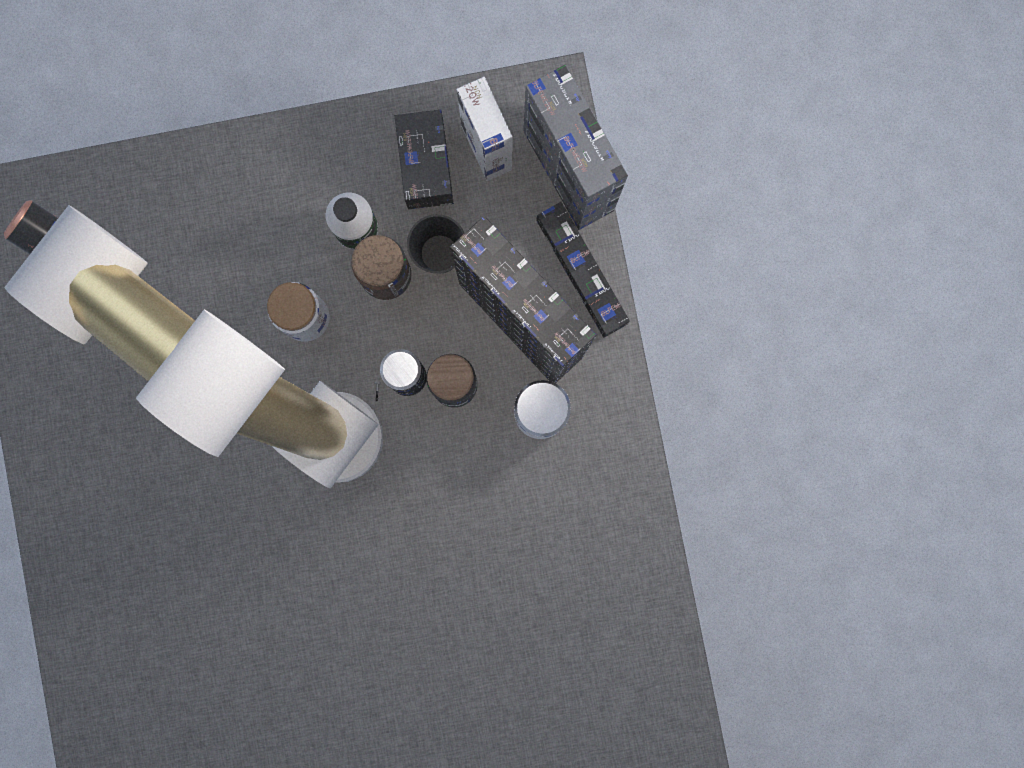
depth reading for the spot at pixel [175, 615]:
1.85 metres
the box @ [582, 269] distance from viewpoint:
1.84 metres
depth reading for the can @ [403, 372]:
1.74 metres
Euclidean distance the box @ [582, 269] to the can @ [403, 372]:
0.29 metres
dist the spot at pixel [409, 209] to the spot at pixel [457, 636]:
0.59 metres
